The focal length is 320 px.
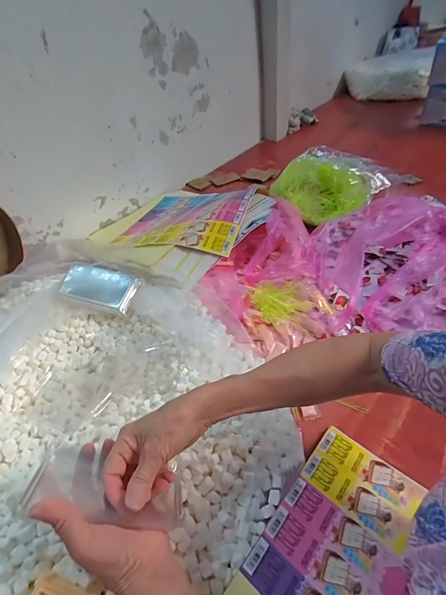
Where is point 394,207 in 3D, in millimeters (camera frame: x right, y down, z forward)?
(354, -186, 664)

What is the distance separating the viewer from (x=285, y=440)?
17.00 inches

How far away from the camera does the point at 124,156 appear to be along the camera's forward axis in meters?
0.883

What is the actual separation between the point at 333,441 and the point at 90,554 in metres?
0.313

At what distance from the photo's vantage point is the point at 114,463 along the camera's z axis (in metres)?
0.300

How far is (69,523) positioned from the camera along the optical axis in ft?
0.816

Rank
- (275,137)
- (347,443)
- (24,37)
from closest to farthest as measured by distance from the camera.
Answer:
(347,443), (24,37), (275,137)

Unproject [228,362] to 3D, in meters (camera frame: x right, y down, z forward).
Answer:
(0.009, 0.102, 0.504)

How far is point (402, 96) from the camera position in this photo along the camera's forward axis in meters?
1.629

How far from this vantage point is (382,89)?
1.578 meters

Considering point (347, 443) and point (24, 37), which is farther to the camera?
point (24, 37)

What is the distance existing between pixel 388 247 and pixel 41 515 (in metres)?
0.675

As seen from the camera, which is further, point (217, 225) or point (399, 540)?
point (217, 225)

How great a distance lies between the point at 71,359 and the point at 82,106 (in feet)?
1.941

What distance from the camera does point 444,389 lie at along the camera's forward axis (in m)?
0.271

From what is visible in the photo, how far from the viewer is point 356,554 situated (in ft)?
1.146

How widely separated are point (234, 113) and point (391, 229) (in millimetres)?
814

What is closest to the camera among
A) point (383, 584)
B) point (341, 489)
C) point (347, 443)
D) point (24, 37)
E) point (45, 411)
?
point (383, 584)

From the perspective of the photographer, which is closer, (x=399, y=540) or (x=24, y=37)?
(x=399, y=540)

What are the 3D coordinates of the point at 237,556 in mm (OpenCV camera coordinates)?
(16, 279, 346)

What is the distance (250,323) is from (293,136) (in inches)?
43.78

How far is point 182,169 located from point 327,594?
1073mm

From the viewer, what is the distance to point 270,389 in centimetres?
33.6
